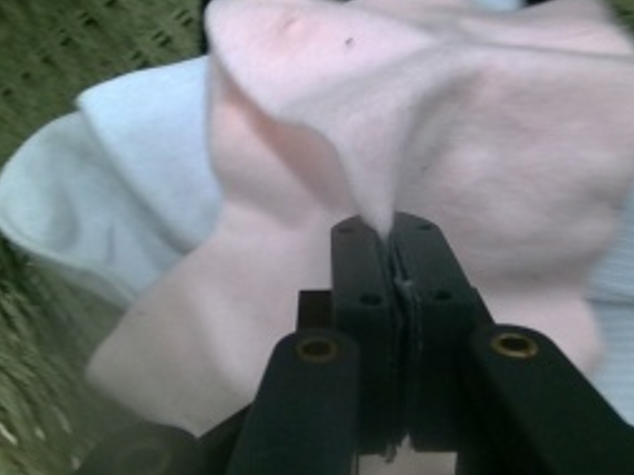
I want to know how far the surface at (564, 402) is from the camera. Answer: 0.06 metres
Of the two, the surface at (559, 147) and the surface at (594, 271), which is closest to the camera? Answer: The surface at (559, 147)
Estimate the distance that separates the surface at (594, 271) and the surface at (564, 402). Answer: 0.10 metres
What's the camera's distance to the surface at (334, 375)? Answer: 0.07 metres
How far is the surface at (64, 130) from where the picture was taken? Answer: 0.17 metres
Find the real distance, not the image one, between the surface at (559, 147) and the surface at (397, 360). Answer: 0.06 metres
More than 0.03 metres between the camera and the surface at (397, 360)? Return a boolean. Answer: True
